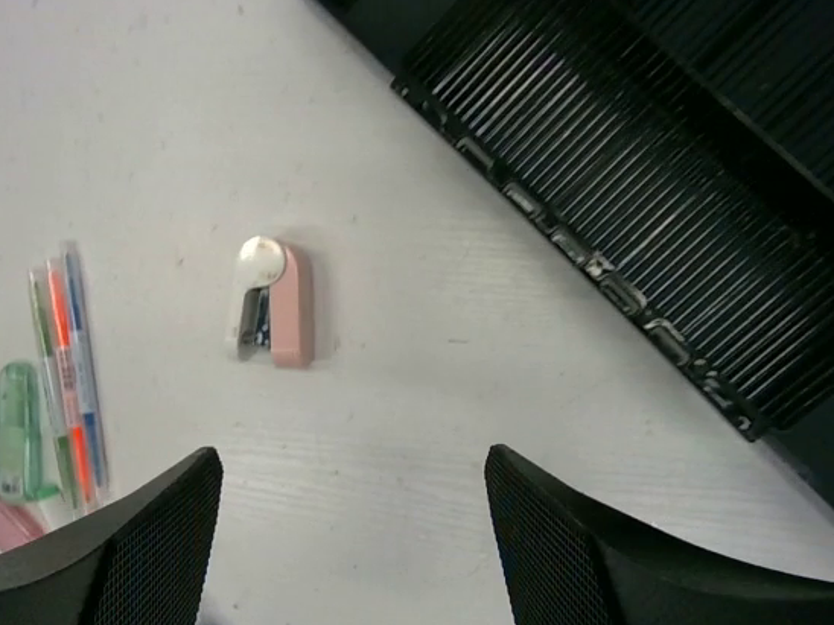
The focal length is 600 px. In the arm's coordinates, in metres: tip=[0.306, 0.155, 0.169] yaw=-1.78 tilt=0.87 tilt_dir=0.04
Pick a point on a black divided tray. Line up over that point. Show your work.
Black divided tray: pixel (676, 184)
Where the gripper would land: (444, 394)
Offset right in the image: about 0.103 m
Offset up in the image: about 0.096 m
Image right, in the arm's axes = (cos(yaw), sin(yaw)) = (cos(-1.78), sin(-1.78)) = (-0.208, -0.978)
Image up, in the arm's axes = (-sin(yaw), cos(yaw)) = (0.978, -0.208)
Move = offset right * image right + offset up * image up = 0.103 * (-0.208, -0.978) + 0.096 * (0.978, -0.208) = (0.072, -0.121) m
Target = tip + move = (0.306, 0.155) + (0.072, -0.121) = (0.378, 0.034) m
Length of the move = sqrt(0.072^2 + (-0.121)^2) = 0.141 m
Lined up before the move (within 0.02 m)? 0.141 >= 0.02, so no
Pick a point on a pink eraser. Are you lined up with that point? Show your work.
Pink eraser: pixel (9, 526)
Where the gripper would land: (444, 394)
Offset right in the image: about -0.261 m
Offset up in the image: about -0.084 m
Image right, in the arm's axes = (cos(yaw), sin(yaw)) = (cos(-1.78), sin(-1.78)) = (-0.208, -0.978)
Image up, in the arm's axes = (-sin(yaw), cos(yaw)) = (0.978, -0.208)
Move = offset right * image right + offset up * image up = -0.261 * (-0.208, -0.978) + (-0.084) * (0.978, -0.208) = (-0.028, 0.273) m
Target = tip + move = (0.306, 0.155) + (-0.028, 0.273) = (0.278, 0.428) m
Length of the move = sqrt((-0.028)^2 + 0.273^2) = 0.274 m
Lined up (within 0.02 m)? 0.274 >= 0.02, so no
